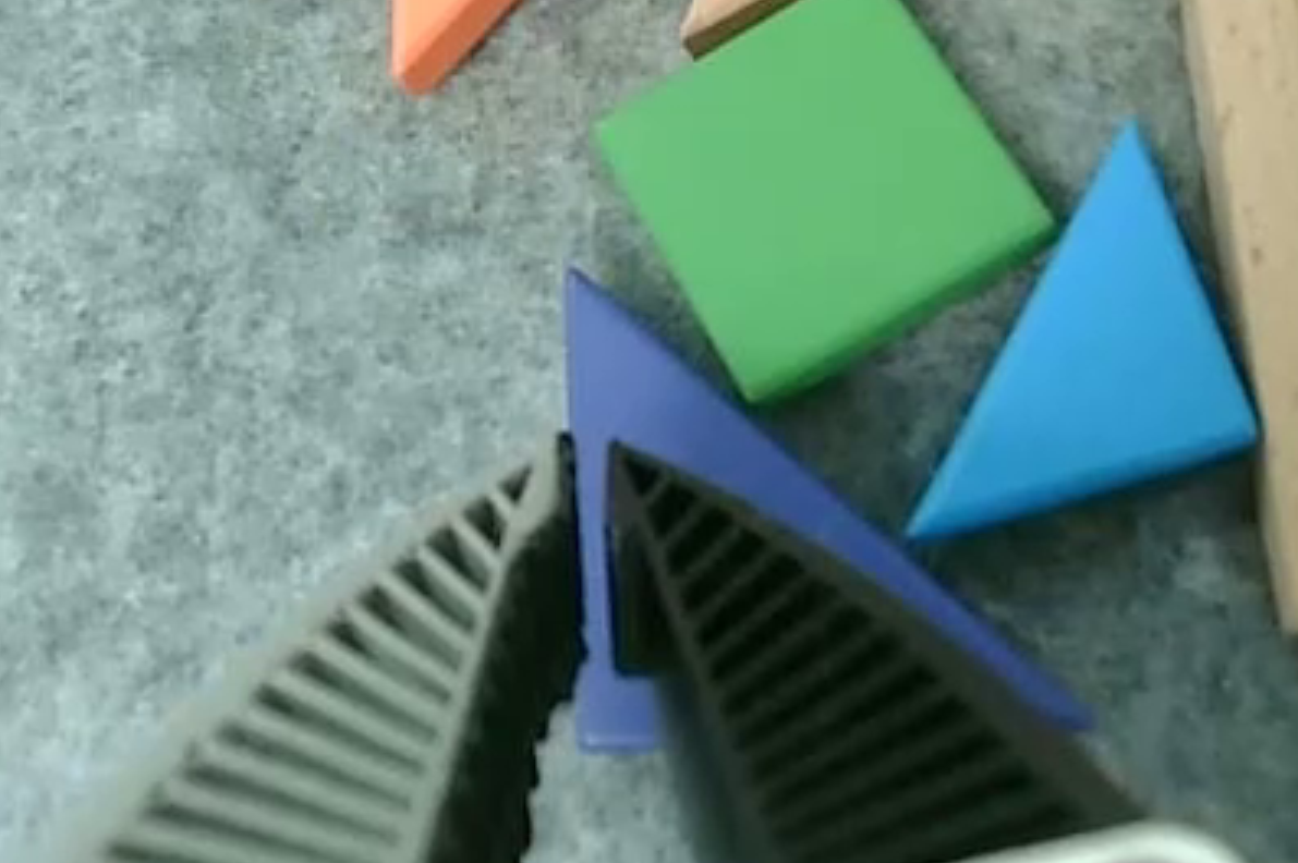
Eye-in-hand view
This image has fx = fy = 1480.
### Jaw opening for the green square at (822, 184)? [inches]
1.3 in.

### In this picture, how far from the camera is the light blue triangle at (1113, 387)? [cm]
13.7 cm.

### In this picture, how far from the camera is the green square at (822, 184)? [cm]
14.9 cm.

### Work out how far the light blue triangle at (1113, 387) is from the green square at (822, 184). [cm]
3.4 cm.

